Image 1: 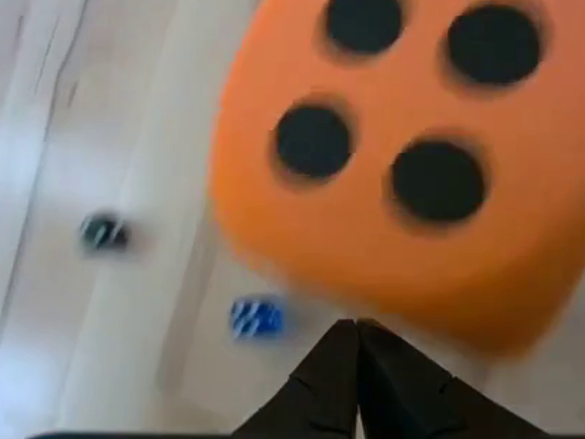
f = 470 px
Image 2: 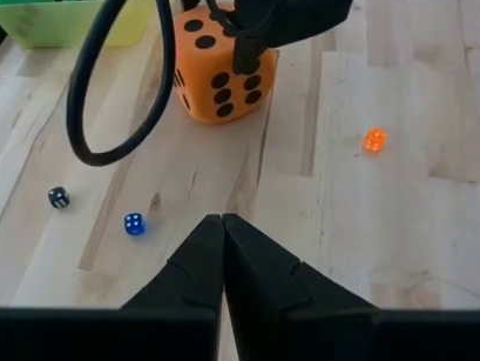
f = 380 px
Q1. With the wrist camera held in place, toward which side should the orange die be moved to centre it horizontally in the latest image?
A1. left

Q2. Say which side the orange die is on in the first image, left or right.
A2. right

